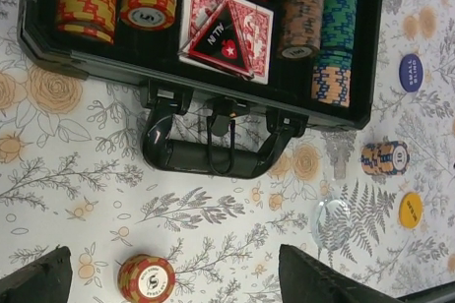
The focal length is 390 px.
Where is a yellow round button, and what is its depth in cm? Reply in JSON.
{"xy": [412, 208], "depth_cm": 51.1}
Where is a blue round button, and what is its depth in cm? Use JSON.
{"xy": [412, 70], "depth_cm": 48.7}
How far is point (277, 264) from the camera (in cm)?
39.8
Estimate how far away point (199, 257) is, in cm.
35.0
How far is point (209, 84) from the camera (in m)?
0.283
